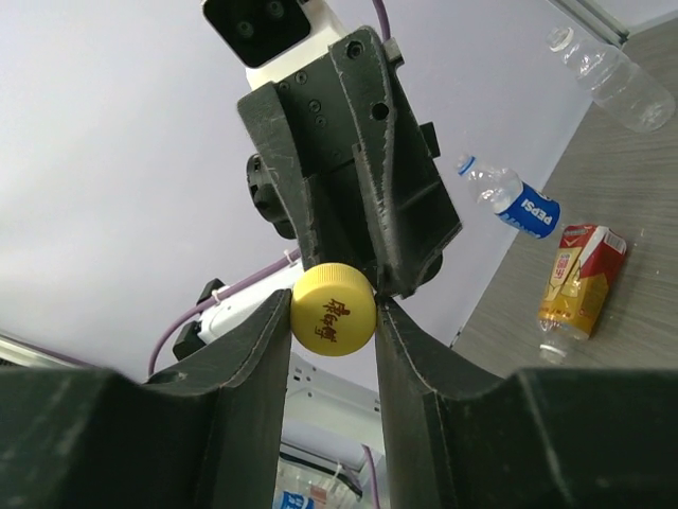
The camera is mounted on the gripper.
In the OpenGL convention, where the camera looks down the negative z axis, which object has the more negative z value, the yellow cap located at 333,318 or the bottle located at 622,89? the bottle
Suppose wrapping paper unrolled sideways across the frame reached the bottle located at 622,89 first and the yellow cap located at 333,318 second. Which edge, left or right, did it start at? right
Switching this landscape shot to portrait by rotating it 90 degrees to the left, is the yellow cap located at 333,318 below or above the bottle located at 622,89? below
